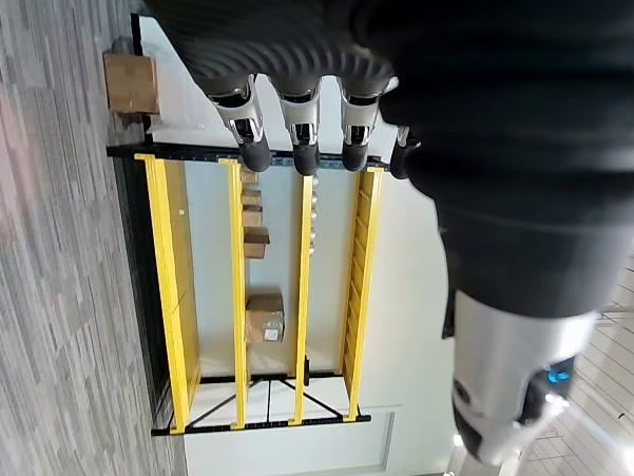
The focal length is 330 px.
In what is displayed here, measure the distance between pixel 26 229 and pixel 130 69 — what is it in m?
0.727

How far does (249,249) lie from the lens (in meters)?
1.645

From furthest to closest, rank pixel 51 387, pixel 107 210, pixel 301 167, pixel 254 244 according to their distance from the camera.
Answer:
pixel 254 244 > pixel 107 210 > pixel 51 387 > pixel 301 167

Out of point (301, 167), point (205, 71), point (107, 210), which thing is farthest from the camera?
point (107, 210)

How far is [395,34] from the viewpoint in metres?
0.071

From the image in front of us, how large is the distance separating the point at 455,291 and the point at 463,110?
0.158 ft

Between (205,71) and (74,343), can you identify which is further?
(74,343)

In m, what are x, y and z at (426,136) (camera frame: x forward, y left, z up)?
(0.077, -0.025, 0.023)

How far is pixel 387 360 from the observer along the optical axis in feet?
7.467

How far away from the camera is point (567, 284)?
7.3 cm

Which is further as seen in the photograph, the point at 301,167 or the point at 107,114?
the point at 107,114

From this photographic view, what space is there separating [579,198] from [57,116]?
1330mm

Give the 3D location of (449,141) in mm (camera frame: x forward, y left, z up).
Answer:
(72, -29, 21)

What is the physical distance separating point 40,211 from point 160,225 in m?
0.483

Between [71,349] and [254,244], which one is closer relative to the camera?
[71,349]

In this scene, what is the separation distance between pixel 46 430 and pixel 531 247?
133.1 cm

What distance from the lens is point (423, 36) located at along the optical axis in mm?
67

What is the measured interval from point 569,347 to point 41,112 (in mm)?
1284

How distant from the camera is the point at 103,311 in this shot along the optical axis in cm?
126.5

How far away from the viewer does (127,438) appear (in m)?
1.421

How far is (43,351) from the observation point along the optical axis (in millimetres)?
953

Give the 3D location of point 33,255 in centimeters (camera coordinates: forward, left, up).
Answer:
(92.4, 78.2, -5.1)

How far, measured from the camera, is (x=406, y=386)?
2392mm
